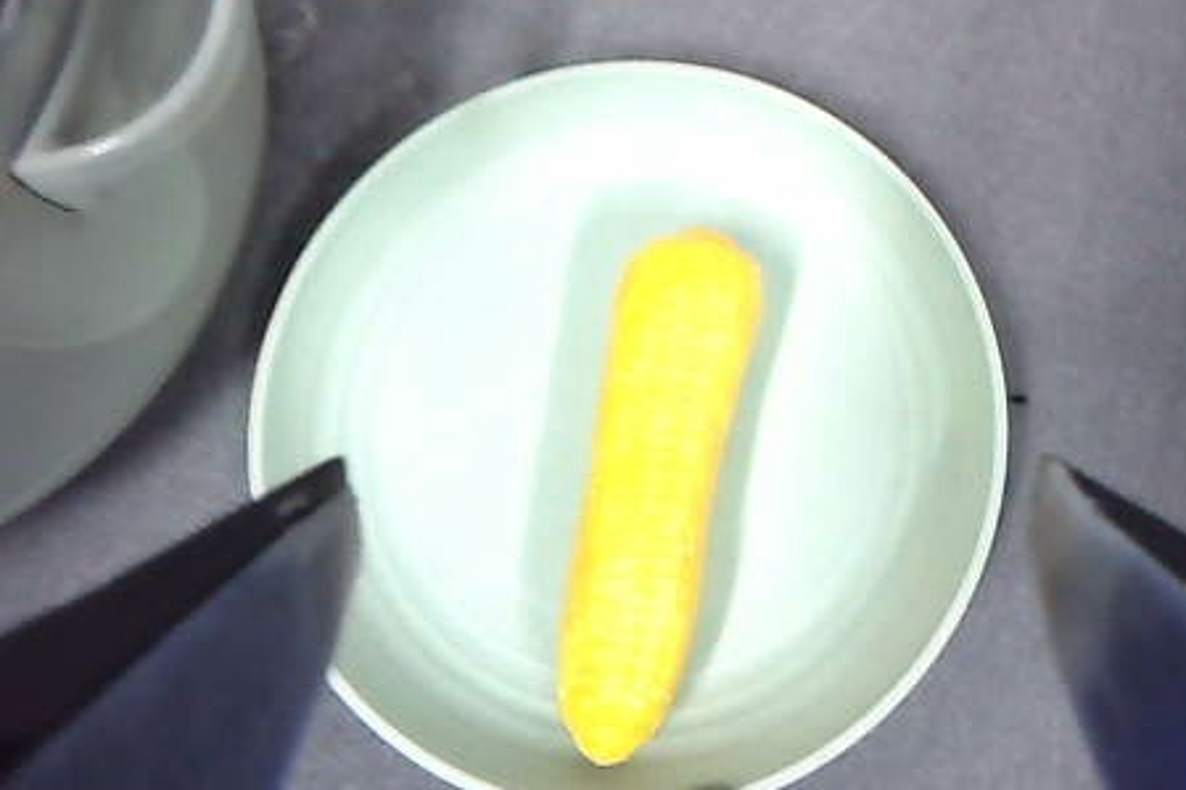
Longest side of the corn — how long? 13.6 cm
Range to the corn? 31.1 cm
Can I get the width of the corn? 3.1 cm
